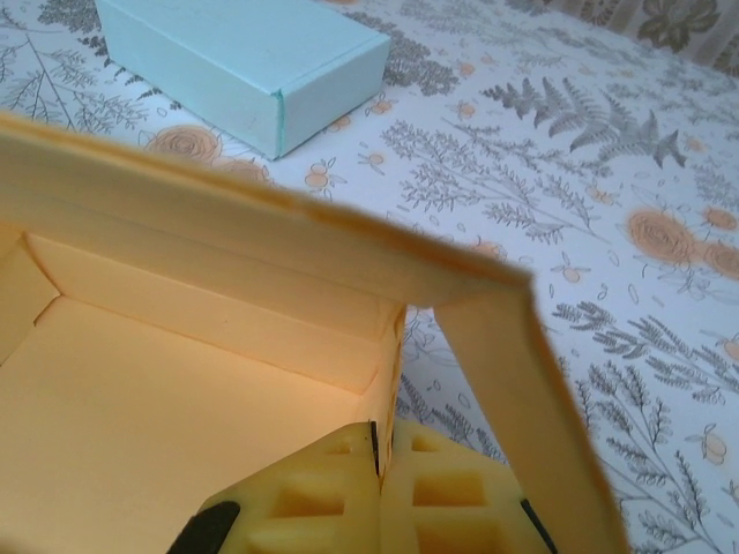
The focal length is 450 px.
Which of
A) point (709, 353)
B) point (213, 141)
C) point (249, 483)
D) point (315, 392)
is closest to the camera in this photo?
point (249, 483)

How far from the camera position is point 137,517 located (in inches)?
5.92

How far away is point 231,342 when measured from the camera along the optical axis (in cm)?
17.5

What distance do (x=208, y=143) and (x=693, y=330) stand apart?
28.9 cm

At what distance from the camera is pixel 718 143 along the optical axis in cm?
34.7

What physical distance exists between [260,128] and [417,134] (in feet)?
0.344

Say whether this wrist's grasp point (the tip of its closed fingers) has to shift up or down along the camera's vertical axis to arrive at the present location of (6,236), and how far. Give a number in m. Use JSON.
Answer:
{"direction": "up", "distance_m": 0.050}

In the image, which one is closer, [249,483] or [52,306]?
[249,483]

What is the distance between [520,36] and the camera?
1.341ft

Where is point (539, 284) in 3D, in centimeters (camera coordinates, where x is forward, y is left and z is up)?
(23.9, -8.9, -0.4)

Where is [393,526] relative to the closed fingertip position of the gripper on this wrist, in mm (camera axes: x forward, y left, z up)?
(-36, -1, 4)

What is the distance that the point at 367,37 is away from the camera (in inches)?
11.08

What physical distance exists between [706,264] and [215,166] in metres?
0.293

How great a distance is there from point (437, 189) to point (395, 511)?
0.229 meters

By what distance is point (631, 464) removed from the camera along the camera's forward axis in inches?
7.38

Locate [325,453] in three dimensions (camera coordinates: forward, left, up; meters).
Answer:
(0.077, 0.008, -0.030)

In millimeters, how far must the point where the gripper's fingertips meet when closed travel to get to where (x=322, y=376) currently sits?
84

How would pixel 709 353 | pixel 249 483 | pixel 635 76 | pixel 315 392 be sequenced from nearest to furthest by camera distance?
1. pixel 249 483
2. pixel 315 392
3. pixel 709 353
4. pixel 635 76

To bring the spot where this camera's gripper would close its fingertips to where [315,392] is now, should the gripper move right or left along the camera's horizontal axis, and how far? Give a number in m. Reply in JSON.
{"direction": "left", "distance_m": 0.024}

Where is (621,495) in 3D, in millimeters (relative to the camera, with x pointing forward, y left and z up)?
(180, -100, -88)

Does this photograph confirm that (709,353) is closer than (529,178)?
Yes

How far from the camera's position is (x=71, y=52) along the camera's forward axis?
30.0 cm

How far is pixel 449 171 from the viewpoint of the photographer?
0.283 meters

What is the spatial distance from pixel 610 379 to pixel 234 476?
6.70 inches

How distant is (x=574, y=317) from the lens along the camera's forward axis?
22.9 centimetres

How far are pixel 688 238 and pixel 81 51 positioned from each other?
0.416 meters

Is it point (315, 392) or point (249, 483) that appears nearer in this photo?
point (249, 483)
